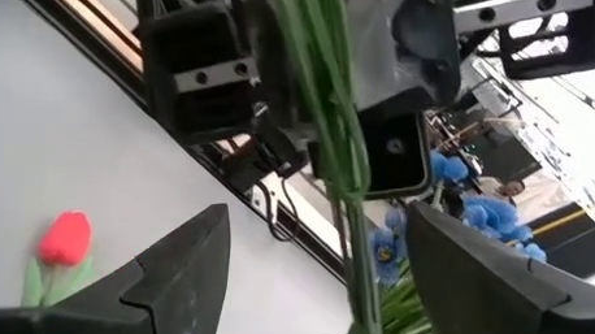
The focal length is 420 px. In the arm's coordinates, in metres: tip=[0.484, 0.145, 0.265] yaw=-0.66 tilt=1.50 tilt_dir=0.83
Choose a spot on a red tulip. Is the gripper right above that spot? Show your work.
Red tulip: at (64, 242)
Going straight down, the gripper lands: below the image
Offset right in the image ≈ -0.018 m
Offset up in the image ≈ 0.171 m
Image right, in the arm's axes = (cos(yaw), sin(yaw)) = (cos(-0.66), sin(-0.66)) = (0.790, -0.613)
Image up, in the arm's axes = (-sin(yaw), cos(yaw)) = (0.613, 0.790)
Move = offset right · image right + offset up · image up = -0.018 · (0.790, -0.613) + 0.171 · (0.613, 0.790) = (0.091, 0.146) m
Target = tip + move = (0.484, 0.145) + (0.091, 0.146) = (0.575, 0.291) m
Distance to move = √(0.091² + 0.146²) = 0.172 m
Lined up (within 0.02 m)? 0.172 ≥ 0.02, so no
